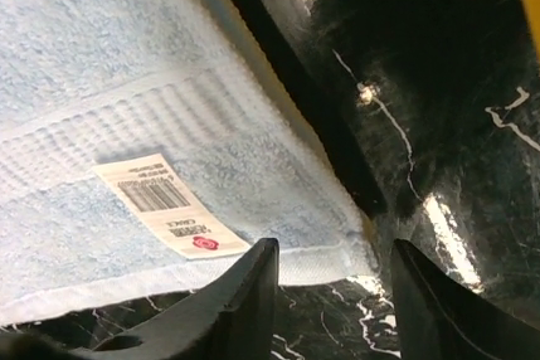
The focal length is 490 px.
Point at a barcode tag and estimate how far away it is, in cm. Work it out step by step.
Pixel: (146, 183)
Opposite edges: (123, 161), (217, 256)
Span in pixels = √((217 − 123)² + (256 − 161)²) = 134 px
Actual span ≈ 4.4 cm
Distance = focal length × actual span / span in pixels = 490 × 4.4 / 134 = 16.1 cm
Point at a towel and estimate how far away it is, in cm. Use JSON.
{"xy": [90, 44], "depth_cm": 11.7}
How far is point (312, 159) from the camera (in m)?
0.129
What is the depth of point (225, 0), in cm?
10.8
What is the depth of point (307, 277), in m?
0.165
